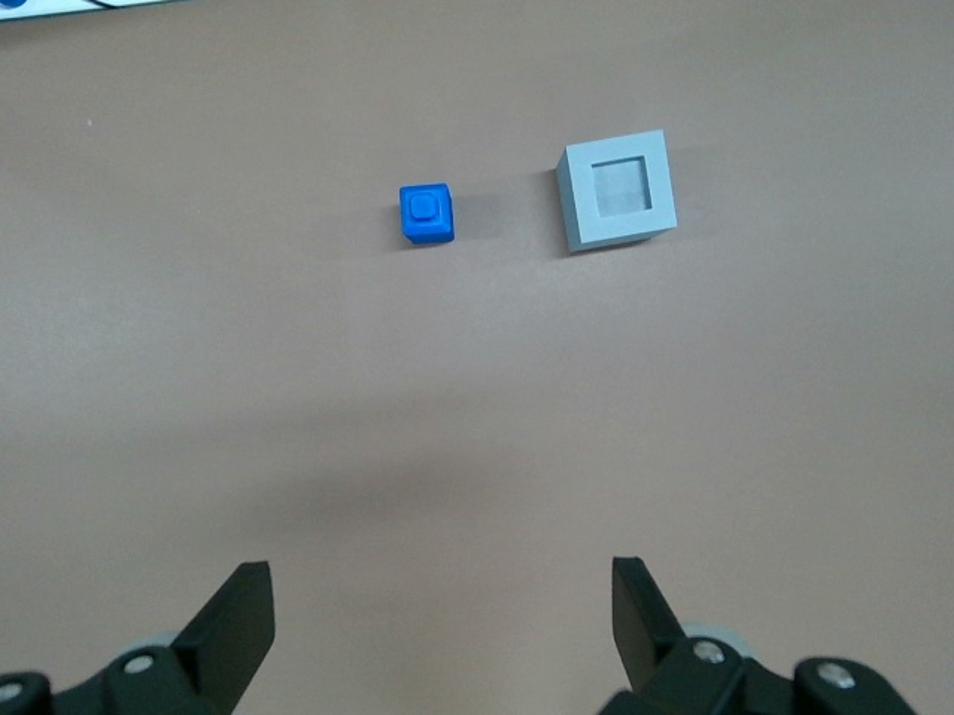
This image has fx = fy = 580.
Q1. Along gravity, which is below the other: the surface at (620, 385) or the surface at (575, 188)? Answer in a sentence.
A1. It's the surface at (620, 385).

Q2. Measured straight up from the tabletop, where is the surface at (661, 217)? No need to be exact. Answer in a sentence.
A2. Its height is 7 cm.

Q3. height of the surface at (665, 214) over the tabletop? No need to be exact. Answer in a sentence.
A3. It's 7 cm up.

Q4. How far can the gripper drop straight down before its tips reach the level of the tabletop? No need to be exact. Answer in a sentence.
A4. The tips are 46 cm up.

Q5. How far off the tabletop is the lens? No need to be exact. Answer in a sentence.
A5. It's 61 cm up.

